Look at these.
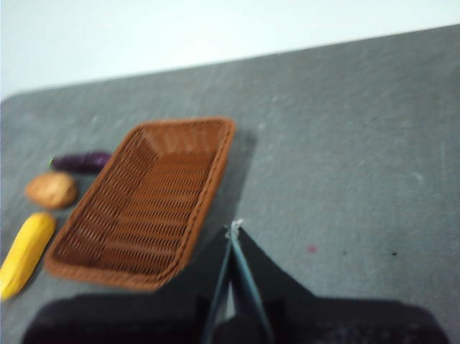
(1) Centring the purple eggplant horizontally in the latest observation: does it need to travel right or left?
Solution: right
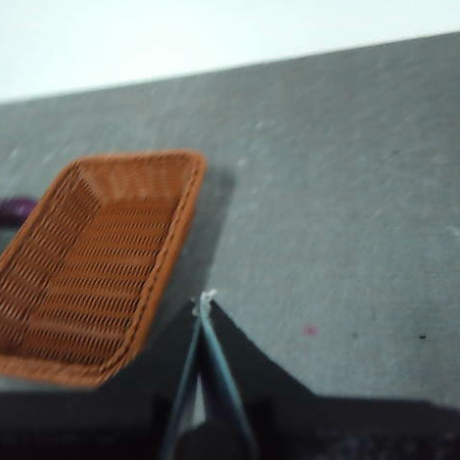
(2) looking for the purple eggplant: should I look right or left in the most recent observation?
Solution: left
